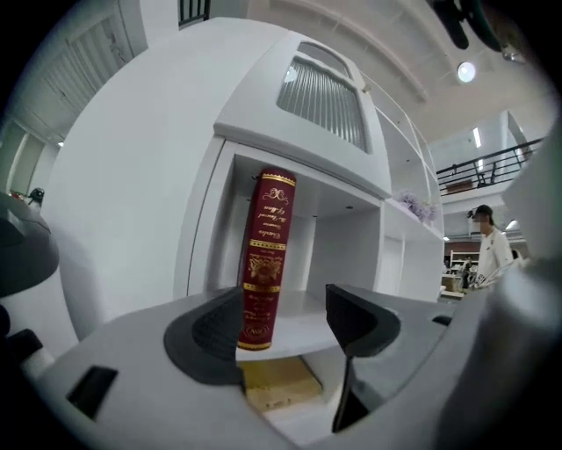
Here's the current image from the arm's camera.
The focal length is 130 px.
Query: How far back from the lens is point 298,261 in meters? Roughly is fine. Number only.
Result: 0.40
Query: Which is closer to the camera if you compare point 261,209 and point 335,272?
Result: point 261,209
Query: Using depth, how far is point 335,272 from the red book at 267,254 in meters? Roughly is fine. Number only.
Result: 0.22
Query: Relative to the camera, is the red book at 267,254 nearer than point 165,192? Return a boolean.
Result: true
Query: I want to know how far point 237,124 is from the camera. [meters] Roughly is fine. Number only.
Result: 0.12
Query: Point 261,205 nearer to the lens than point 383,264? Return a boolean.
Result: true
